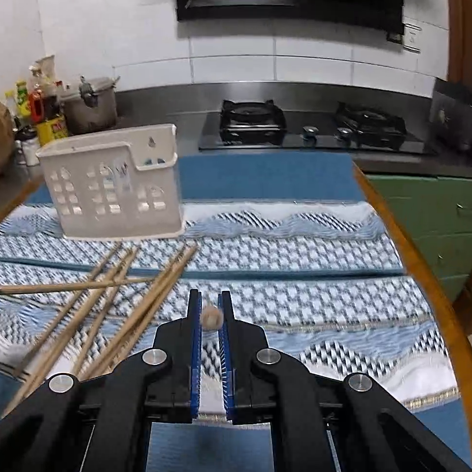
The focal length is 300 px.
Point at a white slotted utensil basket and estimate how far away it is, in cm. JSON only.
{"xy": [114, 185], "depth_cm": 37.3}
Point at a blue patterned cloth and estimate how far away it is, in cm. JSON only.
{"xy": [303, 302], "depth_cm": 30.5}
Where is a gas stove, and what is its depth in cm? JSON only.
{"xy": [309, 127], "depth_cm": 79.7}
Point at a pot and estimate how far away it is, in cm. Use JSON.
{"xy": [92, 105], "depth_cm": 86.6}
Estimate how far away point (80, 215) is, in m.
0.41
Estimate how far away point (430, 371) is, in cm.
20.3
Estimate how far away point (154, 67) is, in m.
1.08
